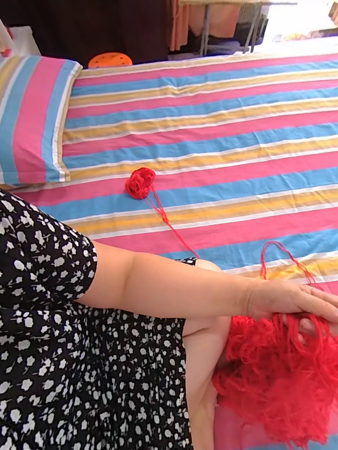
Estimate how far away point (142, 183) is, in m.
0.642
